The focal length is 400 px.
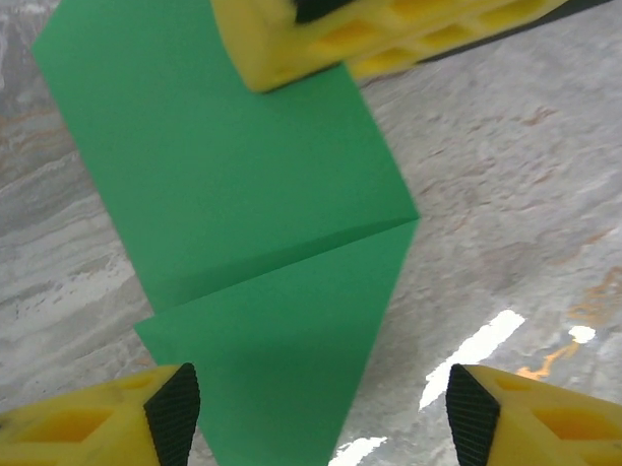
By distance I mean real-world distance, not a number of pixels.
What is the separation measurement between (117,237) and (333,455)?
0.10 metres

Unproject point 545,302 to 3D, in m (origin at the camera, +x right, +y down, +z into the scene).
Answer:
(0.081, 0.024, 0.135)

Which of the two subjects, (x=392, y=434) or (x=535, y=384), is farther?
(x=392, y=434)

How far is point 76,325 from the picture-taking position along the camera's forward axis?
130 millimetres

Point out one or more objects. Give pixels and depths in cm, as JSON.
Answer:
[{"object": "green paper", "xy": [241, 196], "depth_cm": 10.4}]

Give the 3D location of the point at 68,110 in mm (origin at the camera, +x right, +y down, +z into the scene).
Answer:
(-80, -40, 131)

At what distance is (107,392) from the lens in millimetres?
75

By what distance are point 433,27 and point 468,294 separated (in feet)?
0.31

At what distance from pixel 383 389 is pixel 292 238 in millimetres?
66

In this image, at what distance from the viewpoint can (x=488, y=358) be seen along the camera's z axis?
0.13m

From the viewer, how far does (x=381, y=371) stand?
0.431 feet

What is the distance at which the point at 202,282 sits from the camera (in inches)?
4.59

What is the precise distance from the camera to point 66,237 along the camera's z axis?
13.2cm

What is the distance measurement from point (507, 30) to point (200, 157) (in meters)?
0.08

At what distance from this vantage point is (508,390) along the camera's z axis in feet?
0.24

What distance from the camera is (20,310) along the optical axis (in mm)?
130

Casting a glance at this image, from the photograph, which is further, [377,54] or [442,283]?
[442,283]
